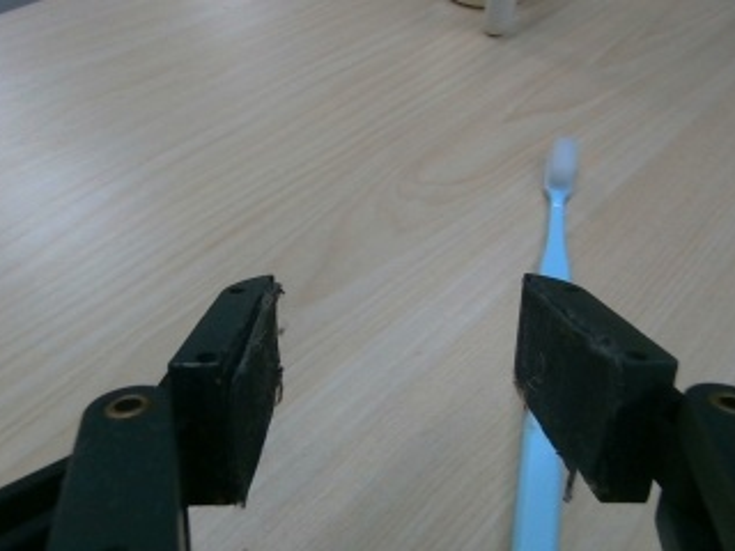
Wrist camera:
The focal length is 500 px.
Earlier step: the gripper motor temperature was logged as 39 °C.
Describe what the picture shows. A black two-fingered gripper is held over a light wood-grain surface where a light blue toothbrush lies, with part of a pale object at the top edge.
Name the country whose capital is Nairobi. Kenya
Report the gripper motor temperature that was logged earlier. 39 °C
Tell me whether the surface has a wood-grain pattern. Yes, the surface has a light wood-grain pattern.
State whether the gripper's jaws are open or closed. The gripper's jaws are open.
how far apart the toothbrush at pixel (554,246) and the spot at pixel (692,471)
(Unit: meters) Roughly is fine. roughly 0.16 meters
